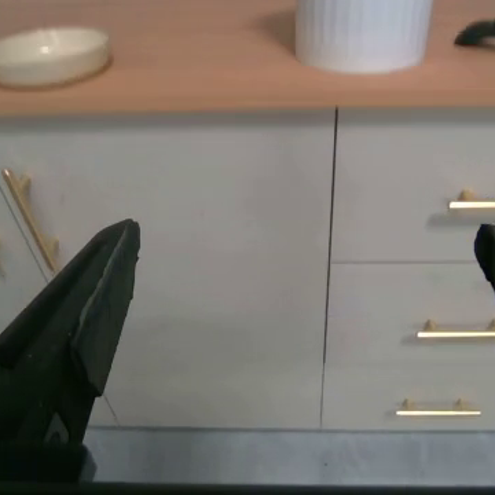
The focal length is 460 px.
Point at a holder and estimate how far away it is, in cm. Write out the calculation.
Position in the image: (363, 33)
Edge pixels: (296, 37), (426, 37)
Size in pixels = 426 - 296 = 130 px
True size ≈ 12.2 cm
Distance = focal length × true size / size in pixels = 460 × 12.2 / 130 = 43.2 cm
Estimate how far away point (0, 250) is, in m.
0.542
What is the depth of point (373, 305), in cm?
59.7
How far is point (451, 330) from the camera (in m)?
0.631
